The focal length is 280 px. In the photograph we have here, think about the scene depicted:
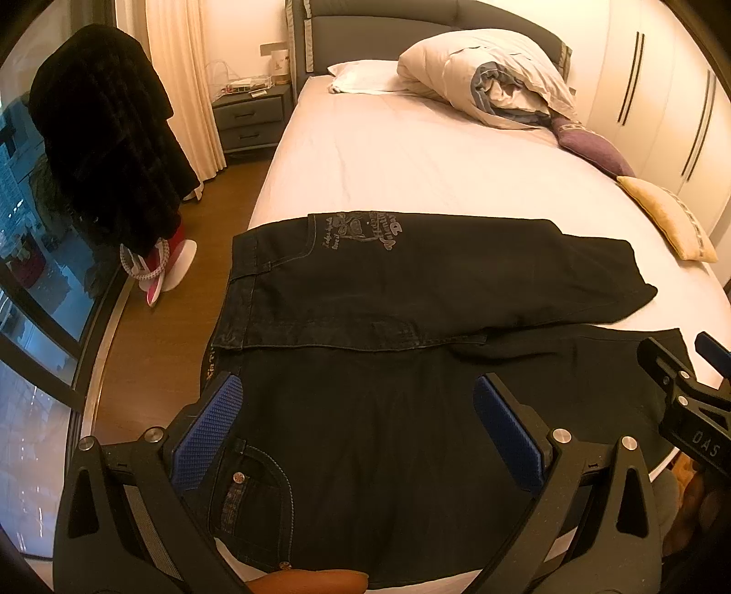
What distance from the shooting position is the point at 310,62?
5.047 feet

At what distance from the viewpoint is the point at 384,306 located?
0.294 m

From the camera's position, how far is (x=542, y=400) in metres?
0.222

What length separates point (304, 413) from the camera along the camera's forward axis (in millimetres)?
219

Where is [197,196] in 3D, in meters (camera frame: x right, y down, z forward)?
(-1.069, -0.650, 1.555)

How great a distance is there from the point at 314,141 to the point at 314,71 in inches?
61.47

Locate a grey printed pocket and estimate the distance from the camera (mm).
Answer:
[366, 231], 368 mm

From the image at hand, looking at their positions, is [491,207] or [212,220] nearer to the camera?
[491,207]

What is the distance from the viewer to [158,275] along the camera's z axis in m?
1.076

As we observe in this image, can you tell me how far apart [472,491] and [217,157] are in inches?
87.96

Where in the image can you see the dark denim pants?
(411, 297)

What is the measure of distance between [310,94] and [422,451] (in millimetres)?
1489

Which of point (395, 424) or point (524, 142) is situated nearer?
point (395, 424)

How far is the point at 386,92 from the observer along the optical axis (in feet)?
3.819

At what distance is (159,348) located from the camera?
0.956 meters

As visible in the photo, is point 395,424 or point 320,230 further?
point 320,230

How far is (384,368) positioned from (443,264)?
160mm

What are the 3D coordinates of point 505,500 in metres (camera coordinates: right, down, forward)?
(0.124, 0.174, 0.165)

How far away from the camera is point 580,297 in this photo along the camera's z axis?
307mm
